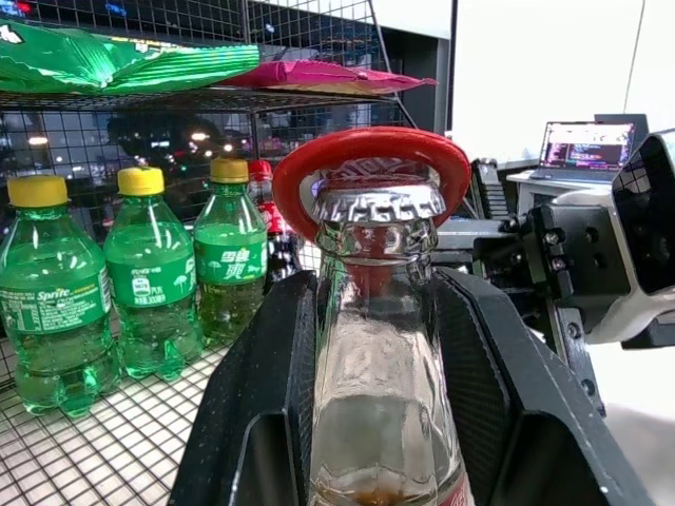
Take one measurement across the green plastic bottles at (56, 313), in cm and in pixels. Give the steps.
Real size ~ 16.3 cm
Edges: (38, 176), (71, 415)
Apparent size = sqrt((71 - 38)**2 + (415 - 176)**2) = 241 px
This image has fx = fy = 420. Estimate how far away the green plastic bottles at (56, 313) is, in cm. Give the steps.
Distance = focal length * real size / apparent size = 420 * 16.3 / 241 = 28.4 cm
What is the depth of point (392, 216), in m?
0.088
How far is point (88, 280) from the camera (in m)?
0.271
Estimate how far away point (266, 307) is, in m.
0.092
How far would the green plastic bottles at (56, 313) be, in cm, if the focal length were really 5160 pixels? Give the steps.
Distance = focal length * real size / apparent size = 5160 * 16.3 / 241 = 349.0 cm
